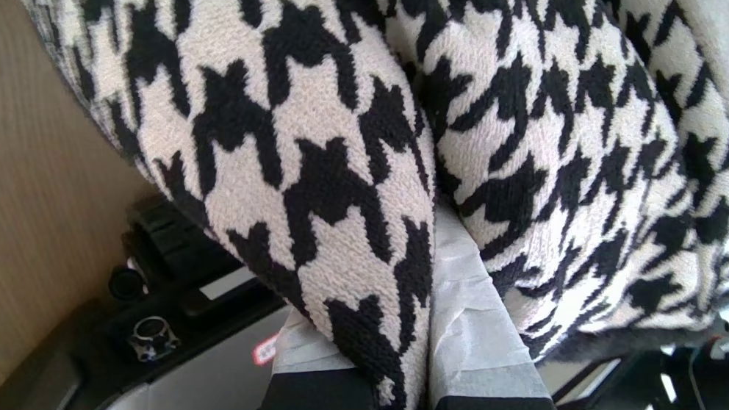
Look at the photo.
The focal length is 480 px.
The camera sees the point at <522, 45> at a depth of 9.8 cm.
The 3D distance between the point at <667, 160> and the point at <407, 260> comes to 9.1 cm.
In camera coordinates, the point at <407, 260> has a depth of 8.5 cm.
